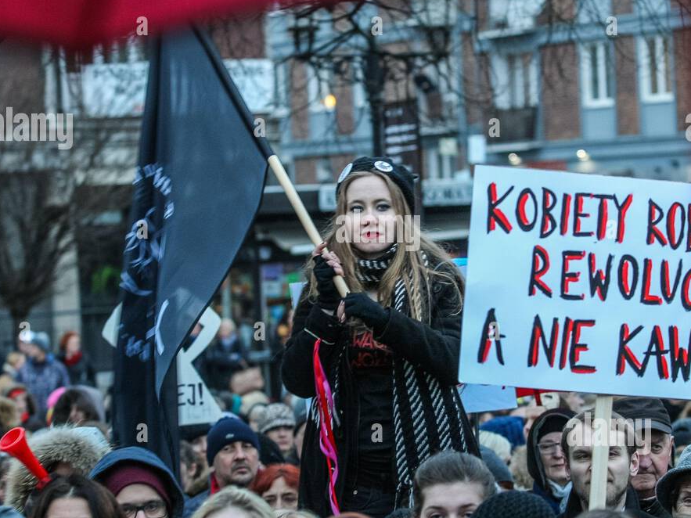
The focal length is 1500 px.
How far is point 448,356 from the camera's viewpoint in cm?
437

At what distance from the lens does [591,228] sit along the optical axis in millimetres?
4085

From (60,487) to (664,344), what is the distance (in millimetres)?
1809

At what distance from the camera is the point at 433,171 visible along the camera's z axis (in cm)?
3560

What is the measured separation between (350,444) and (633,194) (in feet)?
3.81

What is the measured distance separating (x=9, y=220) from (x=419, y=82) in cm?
1538

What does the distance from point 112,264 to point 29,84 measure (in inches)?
237

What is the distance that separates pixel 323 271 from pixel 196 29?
65.2 inches

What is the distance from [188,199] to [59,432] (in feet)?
3.16

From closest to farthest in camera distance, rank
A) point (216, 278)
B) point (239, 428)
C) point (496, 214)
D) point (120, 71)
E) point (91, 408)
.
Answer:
1. point (496, 214)
2. point (216, 278)
3. point (239, 428)
4. point (91, 408)
5. point (120, 71)

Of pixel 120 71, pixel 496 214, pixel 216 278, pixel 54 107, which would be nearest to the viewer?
pixel 496 214

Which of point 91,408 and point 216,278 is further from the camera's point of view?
point 91,408

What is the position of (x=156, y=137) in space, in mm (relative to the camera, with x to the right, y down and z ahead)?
(-729, -468, 5781)

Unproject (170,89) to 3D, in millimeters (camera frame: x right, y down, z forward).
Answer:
(-665, -646, 5730)

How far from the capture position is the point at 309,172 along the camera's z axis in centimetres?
3579

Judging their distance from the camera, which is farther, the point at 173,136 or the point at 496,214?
the point at 173,136

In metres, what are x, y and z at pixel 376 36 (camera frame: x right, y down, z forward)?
(0.24, -1.73, 11.67)

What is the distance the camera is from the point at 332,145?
93.0 feet

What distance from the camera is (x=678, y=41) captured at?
11.0 metres

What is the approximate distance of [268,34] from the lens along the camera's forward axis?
19.2 meters

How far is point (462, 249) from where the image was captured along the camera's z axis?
18.1 meters

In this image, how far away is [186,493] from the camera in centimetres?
733

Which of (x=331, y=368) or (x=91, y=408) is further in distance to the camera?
(x=91, y=408)
